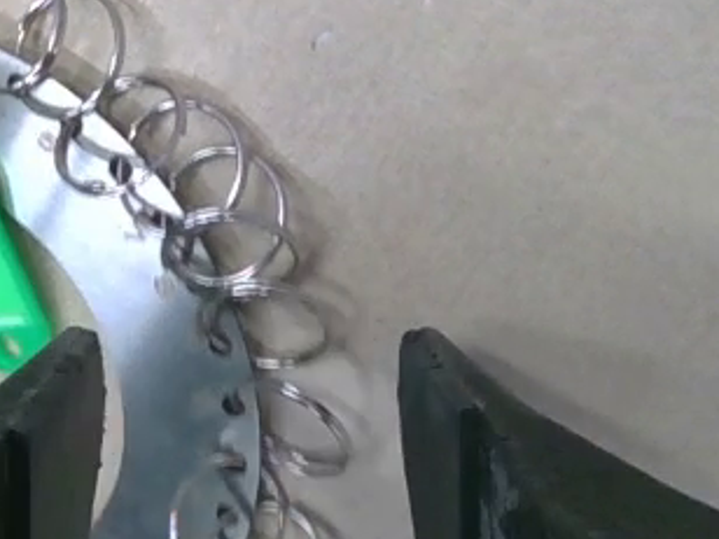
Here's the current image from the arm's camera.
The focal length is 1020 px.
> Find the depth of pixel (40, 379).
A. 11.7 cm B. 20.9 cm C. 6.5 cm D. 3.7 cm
A.
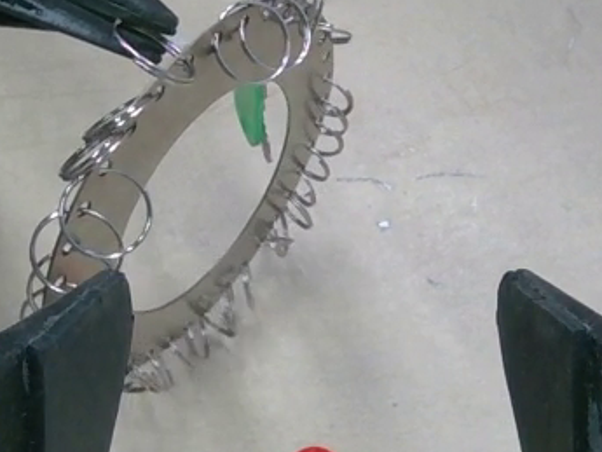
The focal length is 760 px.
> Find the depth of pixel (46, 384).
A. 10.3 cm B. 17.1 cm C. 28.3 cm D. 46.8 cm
A.
